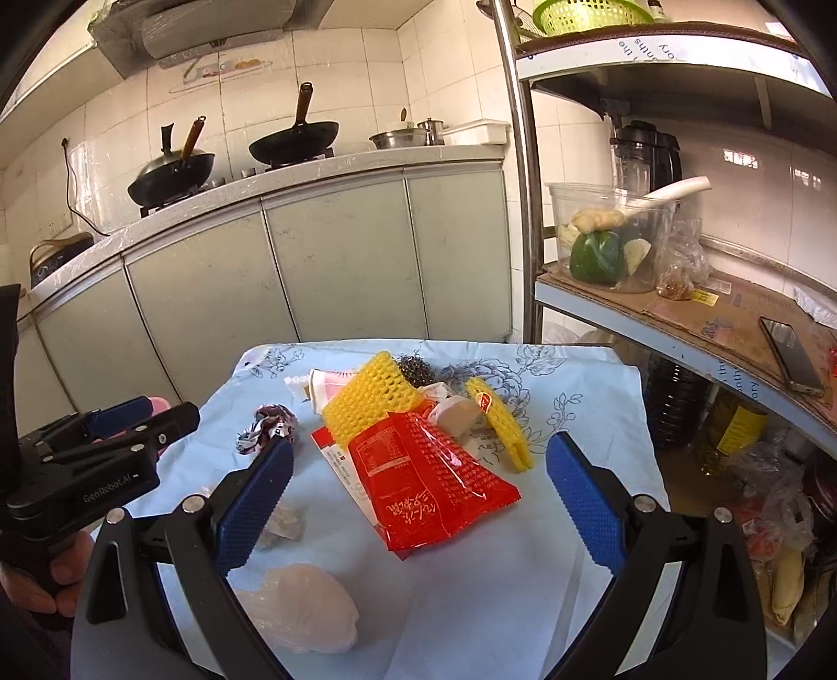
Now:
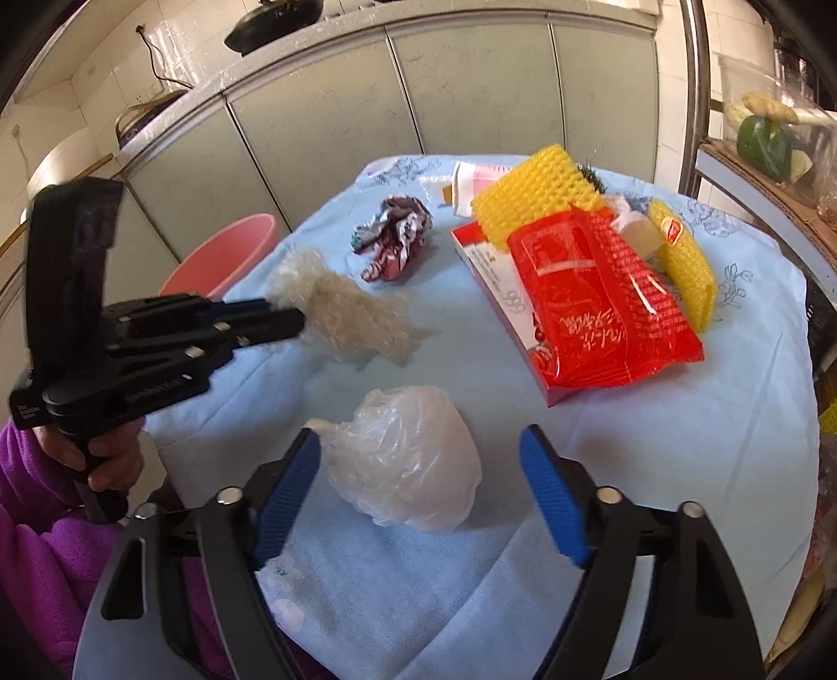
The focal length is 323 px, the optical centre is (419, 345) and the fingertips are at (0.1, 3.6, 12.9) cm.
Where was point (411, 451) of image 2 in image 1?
[303, 605]
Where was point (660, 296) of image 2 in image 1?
[470, 466]
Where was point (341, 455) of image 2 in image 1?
[258, 610]
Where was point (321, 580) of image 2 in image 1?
out of view
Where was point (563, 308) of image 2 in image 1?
[388, 498]
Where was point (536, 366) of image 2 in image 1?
[382, 537]
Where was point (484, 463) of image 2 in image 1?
[357, 605]
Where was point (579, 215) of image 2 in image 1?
[398, 419]
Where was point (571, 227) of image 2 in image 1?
[391, 432]
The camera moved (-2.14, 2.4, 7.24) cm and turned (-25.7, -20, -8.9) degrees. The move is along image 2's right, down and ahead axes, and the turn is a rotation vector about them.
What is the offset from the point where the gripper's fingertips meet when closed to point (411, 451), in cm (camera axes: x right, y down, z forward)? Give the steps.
In image 1: (303, 605)
Lens distortion: too large to triangulate
Depth by eye ~ 10.5 cm
Right of the camera ~ -0.3 cm
Down from the camera ~ 3.6 cm
Offset = (right, down, depth) - fingertips = (-0.3, 3.6, 10.5) - (0.1, 3.6, 12.9) = (-0.4, 0.0, -2.4) cm
If I closed now, would that point be between the fingertips? yes
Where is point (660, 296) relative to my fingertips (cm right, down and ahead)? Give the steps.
In image 1: (470, 466)
Lens distortion: too large to triangulate
Depth by eye ~ 12.7 cm
Right of the camera ~ 12.1 cm
Down from the camera ~ -2.4 cm
Offset = (right, down, depth) - fingertips = (12.1, -2.4, 12.7) - (0.1, 3.6, 12.9) = (12.0, -6.0, -0.2) cm
If I closed now, would that point be between the fingertips? no
